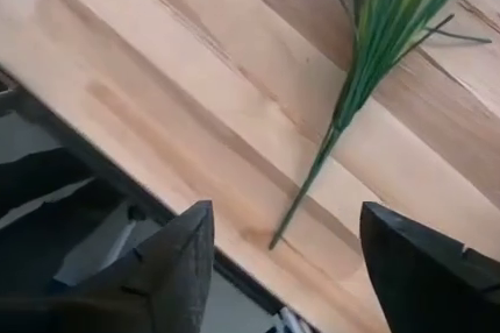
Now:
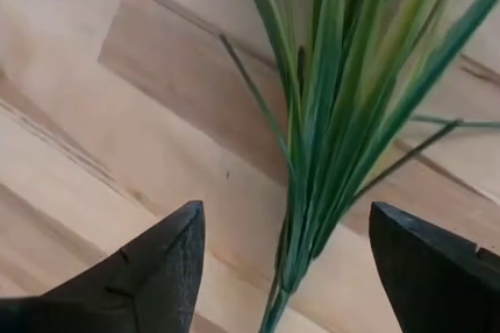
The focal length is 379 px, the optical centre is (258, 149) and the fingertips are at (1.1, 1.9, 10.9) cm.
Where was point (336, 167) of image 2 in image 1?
[383, 46]
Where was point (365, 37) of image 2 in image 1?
out of view
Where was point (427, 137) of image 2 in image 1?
[432, 43]
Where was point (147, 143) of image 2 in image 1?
[258, 35]
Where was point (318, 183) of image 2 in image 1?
[371, 55]
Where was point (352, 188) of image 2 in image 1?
[387, 68]
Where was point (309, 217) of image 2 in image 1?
[360, 81]
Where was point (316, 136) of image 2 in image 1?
[377, 23]
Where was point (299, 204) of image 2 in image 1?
[358, 71]
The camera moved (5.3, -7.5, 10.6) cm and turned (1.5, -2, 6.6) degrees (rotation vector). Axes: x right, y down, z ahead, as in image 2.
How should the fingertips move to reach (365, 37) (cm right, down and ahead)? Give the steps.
In image 1: out of view, so can't triangulate
Depth by eye ≈ 13.5 cm
Right of the camera = (x - centre x) · depth / focal length = (365 - 258) · 13.5 / 379 = 3.8 cm
Down from the camera = (y - centre y) · depth / focal length = (37 - 149) · 13.5 / 379 = -4.0 cm
Offset = (right, down, depth) - fingertips = (3.8, -4.0, 13.5) - (1.1, 1.9, 10.9) = (2.7, -5.9, 2.6) cm
Between the fingers? no
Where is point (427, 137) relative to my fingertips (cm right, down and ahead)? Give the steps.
In image 1: (432, 43)
Lens distortion: small
Corrected for the turn = (432, 43) rotated by (-1.5, 2, -6.6) degrees = (434, 32)
Parallax in y = 32 - 137 = -105 px
Pixels from centre = 32 - 149 = -117 px
Depth = (focal length · move down - pixels from centre · move ahead) / parallax = (379 · (-7.5) - (-117) · 10.6) / (-105) = (-2842.5 - (-1240.2)) / (-105) = -1602.3 / (-105) = 15.3 cm
Right of the camera = (x - centre x) · depth / focal length = (427 - 258) · 15.3 / 379 = 6.8 cm
Down from the camera = (y - centre y) · depth / focal length = (137 - 149) · 15.3 / 379 = -0.5 cm
Offset = (right, down, depth) - fingertips = (6.8, -0.5, 15.3) - (1.1, 1.9, 10.9) = (5.7, -2.4, 4.4) cm
Between the fingers? no
